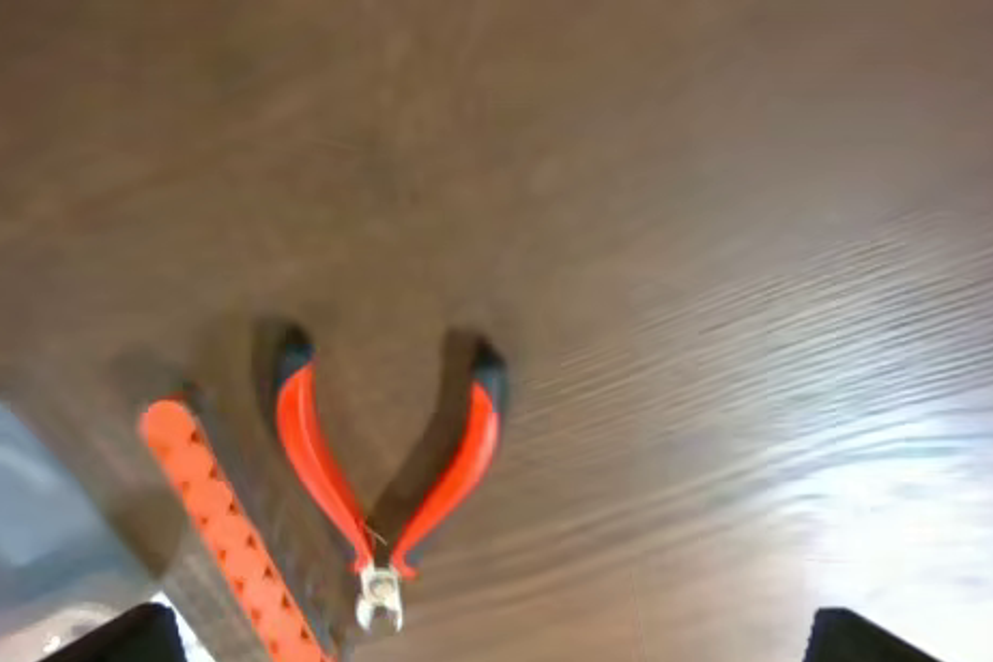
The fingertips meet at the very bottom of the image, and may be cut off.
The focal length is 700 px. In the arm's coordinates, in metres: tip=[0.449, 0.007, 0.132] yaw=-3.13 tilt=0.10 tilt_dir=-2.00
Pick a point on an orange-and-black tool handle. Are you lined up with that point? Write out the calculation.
Orange-and-black tool handle: at (488, 387)
Where the gripper would land: (471, 356)
Gap right in the image ≈ 0.006 m
Gap up in the image ≈ -0.007 m
Image right, in the arm's axes = (cos(yaw), sin(yaw)) = (cos(-3.13), sin(-3.13)) = (-1.000, -0.012)
Image up, in the arm's axes = (-sin(yaw), cos(yaw)) = (0.012, -1.000)
Move = gap right * image right + gap up * image up = 0.006 * (-1.000, -0.012) + (-0.007) * (0.012, -1.000) = (-0.006, 0.007) m
Goal = tip + move = (0.449, 0.007) + (-0.006, 0.007) = (0.443, 0.014) m
Distance to move = sqrt((-0.006)^2 + 0.007^2) = 0.009 m
Lined up (within 0.02 m)? 0.009 < 0.02, so yes
